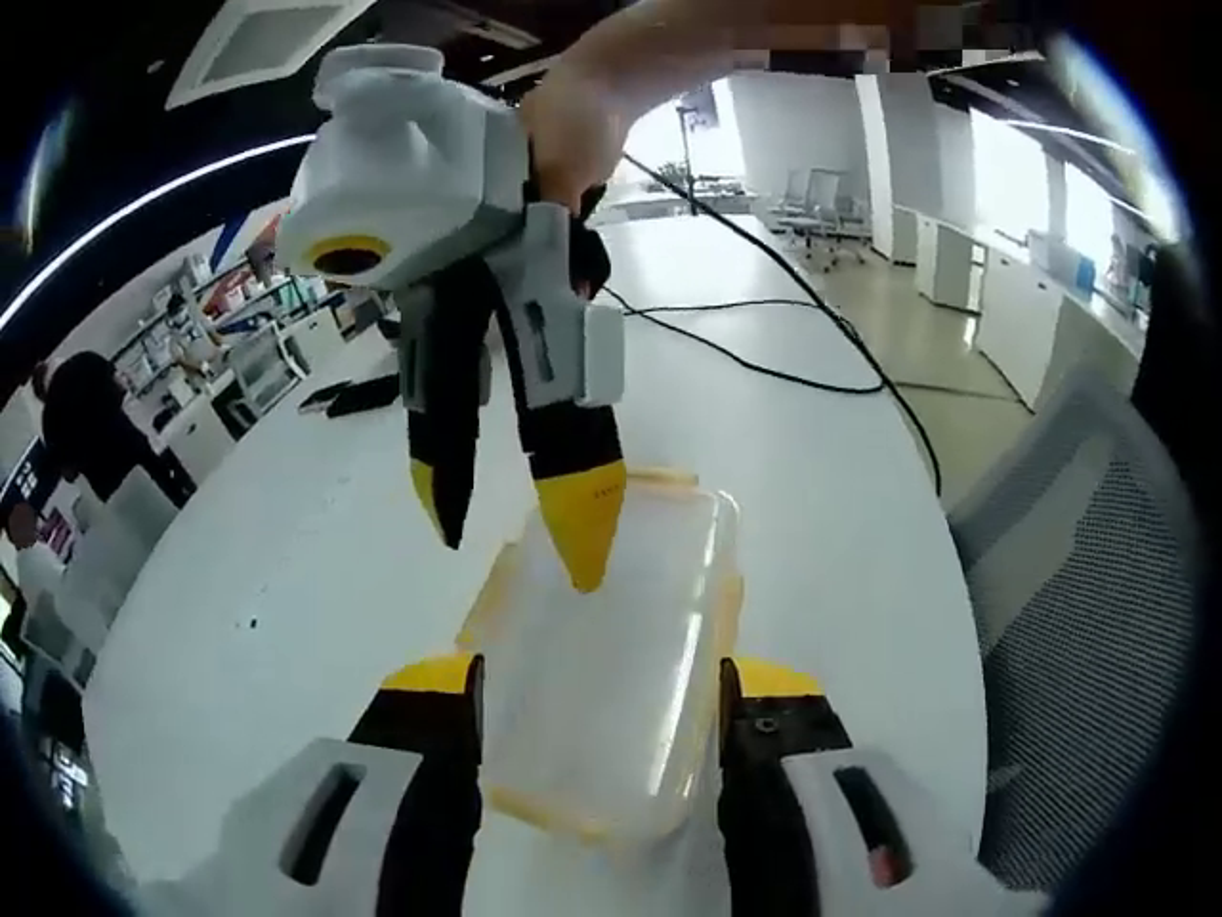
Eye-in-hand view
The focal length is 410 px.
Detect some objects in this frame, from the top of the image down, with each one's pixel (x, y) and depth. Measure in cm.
1. white office chair: [793, 199]; 351.0 cm
2. white office chair: [852, 213]; 359.5 cm
3. white cabinet: [904, 218]; 279.8 cm
4. white cabinet: [317, 337]; 236.1 cm
5. black smartphone: [377, 392]; 56.1 cm
6. black smartphone: [319, 400]; 63.8 cm

